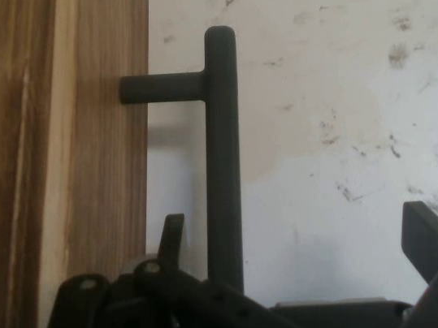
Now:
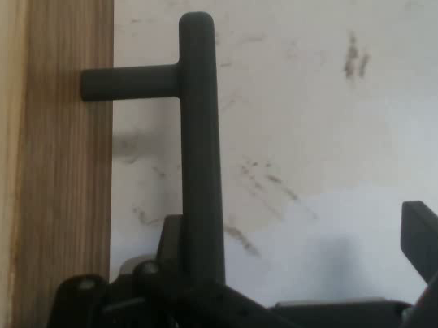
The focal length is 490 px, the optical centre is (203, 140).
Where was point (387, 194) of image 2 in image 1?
out of view
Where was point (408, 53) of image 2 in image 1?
out of view
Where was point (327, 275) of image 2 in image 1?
out of view
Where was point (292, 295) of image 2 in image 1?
out of view
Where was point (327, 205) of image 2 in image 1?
out of view
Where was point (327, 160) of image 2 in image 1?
out of view
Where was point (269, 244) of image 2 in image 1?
out of view
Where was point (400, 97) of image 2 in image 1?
out of view
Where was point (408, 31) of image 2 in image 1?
out of view
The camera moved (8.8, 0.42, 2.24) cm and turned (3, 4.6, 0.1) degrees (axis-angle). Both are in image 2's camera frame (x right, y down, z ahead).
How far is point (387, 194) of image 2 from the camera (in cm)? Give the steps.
Same point in image 1: out of view, so can't triangulate
Depth ~ 24.7 cm
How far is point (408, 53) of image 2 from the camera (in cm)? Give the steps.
Same point in image 1: out of view, so can't triangulate
Depth ~ 26.6 cm
